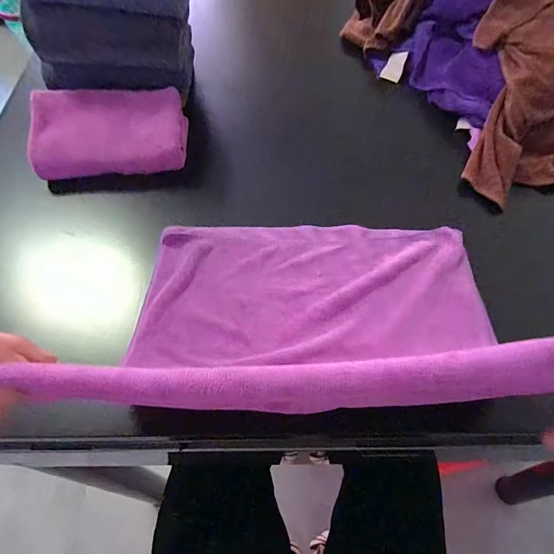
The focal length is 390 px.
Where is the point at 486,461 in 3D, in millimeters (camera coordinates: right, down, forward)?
(556, 489, 928)

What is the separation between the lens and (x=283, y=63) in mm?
2448

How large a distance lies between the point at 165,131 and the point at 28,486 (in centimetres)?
102.1

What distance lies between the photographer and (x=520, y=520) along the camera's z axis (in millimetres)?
814

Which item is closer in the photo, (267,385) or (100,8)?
(267,385)

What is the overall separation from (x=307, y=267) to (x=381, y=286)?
3.15 inches

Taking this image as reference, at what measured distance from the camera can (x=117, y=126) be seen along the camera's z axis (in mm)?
496

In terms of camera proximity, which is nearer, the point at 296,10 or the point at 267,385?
the point at 267,385

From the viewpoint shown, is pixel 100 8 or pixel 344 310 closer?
pixel 344 310

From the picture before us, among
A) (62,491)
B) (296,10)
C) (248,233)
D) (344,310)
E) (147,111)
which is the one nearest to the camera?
(344,310)

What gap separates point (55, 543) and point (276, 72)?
2444mm

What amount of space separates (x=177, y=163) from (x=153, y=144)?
0.04 metres

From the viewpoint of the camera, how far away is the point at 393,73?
61.9 centimetres

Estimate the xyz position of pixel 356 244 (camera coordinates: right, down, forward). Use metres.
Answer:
(0.089, -0.032, 0.431)

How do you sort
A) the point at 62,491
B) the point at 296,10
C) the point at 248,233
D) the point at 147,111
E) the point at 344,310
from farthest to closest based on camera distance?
the point at 296,10 > the point at 62,491 > the point at 147,111 > the point at 248,233 > the point at 344,310

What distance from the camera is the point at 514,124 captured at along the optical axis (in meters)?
0.49

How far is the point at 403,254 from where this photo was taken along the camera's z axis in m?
0.42

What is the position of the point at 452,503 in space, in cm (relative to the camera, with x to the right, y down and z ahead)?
(48.2, 62.1, 94.9)

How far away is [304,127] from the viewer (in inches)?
93.95

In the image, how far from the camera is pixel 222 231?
17.94 inches

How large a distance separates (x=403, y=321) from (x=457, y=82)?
1.243 ft

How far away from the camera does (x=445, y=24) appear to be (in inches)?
23.71

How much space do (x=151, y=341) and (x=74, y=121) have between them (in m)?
0.29
